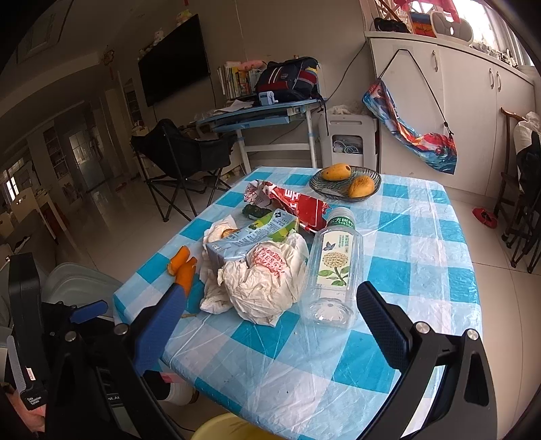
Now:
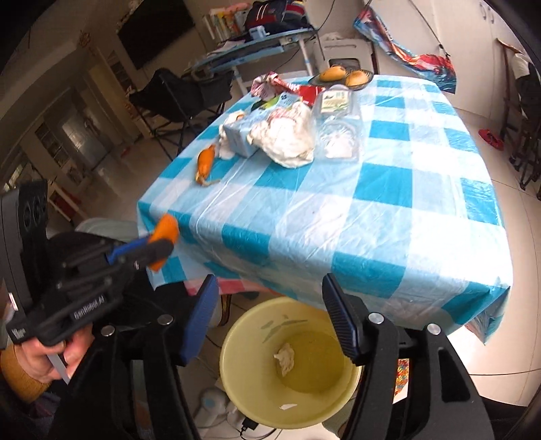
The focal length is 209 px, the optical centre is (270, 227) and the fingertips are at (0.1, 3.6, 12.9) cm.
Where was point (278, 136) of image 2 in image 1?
[251, 295]
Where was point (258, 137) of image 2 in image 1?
[231, 288]
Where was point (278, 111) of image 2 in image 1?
[264, 253]
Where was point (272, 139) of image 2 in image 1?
[243, 296]
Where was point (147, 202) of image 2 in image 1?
[122, 303]
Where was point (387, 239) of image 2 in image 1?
[352, 428]
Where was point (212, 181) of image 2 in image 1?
[188, 313]
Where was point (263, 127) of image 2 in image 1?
[240, 274]
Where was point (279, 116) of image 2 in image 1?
[262, 264]
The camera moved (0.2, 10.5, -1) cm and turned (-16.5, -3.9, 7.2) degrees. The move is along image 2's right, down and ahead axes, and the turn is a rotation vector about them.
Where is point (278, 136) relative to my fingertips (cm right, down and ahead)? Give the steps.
Match in image 1: (251, 295)
Lens distortion: too large to triangulate
Depth by eye ≈ 20.7 cm
Right of the camera ≈ 0.8 cm
Down from the camera ≈ -9.6 cm
From the fingertips = (right, down, depth) - fingertips = (0.8, -9.6, 20.7) - (0.1, 3.6, 12.9) = (0.7, -13.2, 7.8) cm
Would the fingertips close on that exact spot? no
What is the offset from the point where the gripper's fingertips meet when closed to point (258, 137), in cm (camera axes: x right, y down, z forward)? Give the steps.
Match in image 1: (231, 288)
Lens distortion: too large to triangulate
Depth by eye ≈ 21.2 cm
Right of the camera ≈ -1.3 cm
Down from the camera ≈ -9.7 cm
From the fingertips = (right, down, depth) - fingertips = (-1.3, -9.7, 21.2) - (0.1, 3.6, 12.9) = (-1.4, -13.3, 8.3) cm
Would the fingertips close on that exact spot? no
